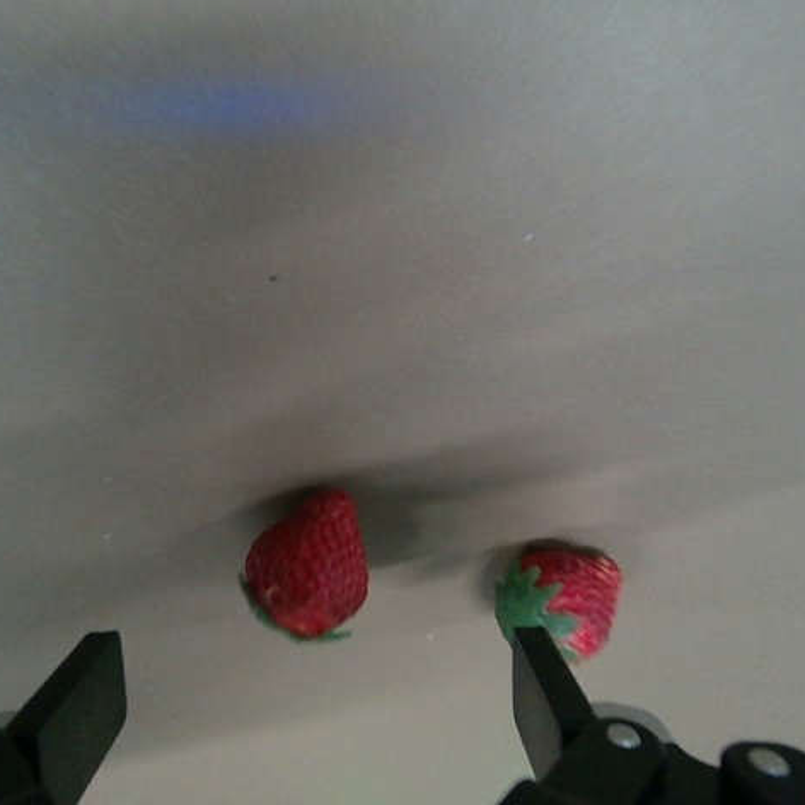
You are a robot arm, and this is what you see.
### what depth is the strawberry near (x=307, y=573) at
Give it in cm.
16.8 cm

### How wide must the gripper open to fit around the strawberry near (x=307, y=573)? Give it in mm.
33 mm

